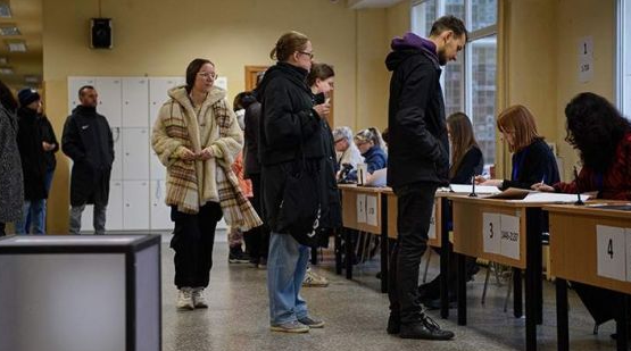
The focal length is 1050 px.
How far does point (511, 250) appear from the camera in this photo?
4775 mm

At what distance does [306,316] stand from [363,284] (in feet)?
6.36

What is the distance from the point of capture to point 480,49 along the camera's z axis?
1051cm

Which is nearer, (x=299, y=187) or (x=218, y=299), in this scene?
(x=299, y=187)

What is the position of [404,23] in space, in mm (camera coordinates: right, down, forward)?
(1026, -1763, 12215)

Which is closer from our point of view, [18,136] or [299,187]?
[299,187]

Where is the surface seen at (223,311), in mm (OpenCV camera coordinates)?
(-522, 774, 5977)

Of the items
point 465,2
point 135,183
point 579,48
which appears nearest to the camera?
point 579,48

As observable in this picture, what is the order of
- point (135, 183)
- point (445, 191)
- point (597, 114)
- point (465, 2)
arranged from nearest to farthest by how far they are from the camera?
point (597, 114)
point (445, 191)
point (465, 2)
point (135, 183)

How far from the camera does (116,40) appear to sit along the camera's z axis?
40.7 feet

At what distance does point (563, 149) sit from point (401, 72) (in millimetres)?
3655

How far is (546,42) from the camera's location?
8.50 meters

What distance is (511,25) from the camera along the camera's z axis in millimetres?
8489

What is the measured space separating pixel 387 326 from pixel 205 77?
66.3 inches

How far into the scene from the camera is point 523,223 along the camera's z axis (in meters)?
4.60

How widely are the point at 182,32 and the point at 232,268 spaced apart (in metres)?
4.99

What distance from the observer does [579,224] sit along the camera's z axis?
4.14 m

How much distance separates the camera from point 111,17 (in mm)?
12407

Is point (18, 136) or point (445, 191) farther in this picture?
point (18, 136)

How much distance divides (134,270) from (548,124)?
6939 millimetres

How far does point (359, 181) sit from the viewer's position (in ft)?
25.3

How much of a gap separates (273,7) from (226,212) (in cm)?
727

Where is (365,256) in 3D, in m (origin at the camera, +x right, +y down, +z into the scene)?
(0.41, 0.66, 8.66)
